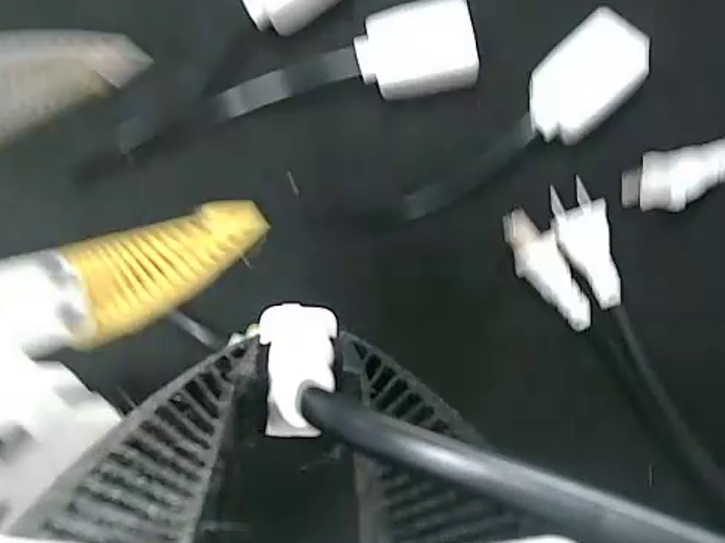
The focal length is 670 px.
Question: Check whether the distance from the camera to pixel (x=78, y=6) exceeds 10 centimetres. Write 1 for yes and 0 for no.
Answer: 1

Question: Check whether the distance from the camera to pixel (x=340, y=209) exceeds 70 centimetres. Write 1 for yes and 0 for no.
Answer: 0

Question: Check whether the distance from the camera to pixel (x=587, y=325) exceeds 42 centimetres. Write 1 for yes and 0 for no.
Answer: 0

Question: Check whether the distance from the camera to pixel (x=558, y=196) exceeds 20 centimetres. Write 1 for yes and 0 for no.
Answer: 1

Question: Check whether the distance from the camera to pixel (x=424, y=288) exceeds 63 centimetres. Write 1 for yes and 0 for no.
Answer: 0

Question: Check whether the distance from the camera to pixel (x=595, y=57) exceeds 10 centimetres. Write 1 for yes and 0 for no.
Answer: 1

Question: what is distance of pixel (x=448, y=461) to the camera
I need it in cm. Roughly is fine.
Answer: 9 centimetres.

